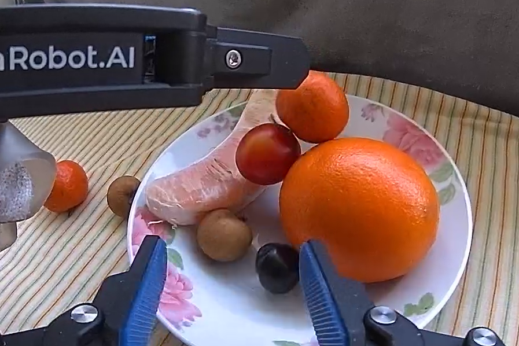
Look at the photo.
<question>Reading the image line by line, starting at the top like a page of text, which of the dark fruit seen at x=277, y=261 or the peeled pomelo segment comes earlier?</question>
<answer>the peeled pomelo segment</answer>
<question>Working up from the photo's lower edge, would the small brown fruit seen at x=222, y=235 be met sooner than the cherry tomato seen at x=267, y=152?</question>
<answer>yes</answer>
